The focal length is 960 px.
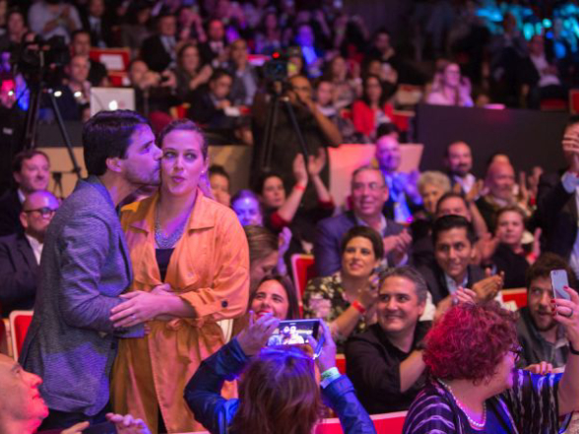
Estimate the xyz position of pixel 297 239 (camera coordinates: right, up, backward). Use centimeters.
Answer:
(5, -13, -567)

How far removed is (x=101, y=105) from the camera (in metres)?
5.89

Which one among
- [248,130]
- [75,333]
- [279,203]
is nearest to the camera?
[75,333]

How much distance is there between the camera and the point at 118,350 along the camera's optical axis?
2.87 metres

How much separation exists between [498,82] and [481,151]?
115 inches

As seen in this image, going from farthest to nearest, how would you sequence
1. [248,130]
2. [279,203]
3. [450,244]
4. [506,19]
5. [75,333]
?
[506,19]
[248,130]
[279,203]
[450,244]
[75,333]

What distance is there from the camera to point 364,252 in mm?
4455

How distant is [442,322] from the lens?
269cm

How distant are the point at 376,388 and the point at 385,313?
31 cm

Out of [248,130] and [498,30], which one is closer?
[248,130]

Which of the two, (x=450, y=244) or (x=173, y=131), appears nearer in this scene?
(x=173, y=131)

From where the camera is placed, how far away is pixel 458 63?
35.9ft

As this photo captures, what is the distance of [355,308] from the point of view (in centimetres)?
398

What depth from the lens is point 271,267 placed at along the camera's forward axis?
12.7 ft

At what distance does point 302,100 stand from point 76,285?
3.95m

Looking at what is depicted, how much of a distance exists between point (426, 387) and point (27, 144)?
134 inches

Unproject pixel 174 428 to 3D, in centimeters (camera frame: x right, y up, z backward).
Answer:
(-34, -63, -287)

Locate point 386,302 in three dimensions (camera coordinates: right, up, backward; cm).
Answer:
(37, -32, -362)

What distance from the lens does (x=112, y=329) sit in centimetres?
257

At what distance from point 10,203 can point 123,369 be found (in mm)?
2316

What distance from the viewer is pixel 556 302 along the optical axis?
2.67m

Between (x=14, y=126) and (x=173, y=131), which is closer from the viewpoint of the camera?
(x=173, y=131)

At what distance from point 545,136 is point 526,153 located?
23 centimetres
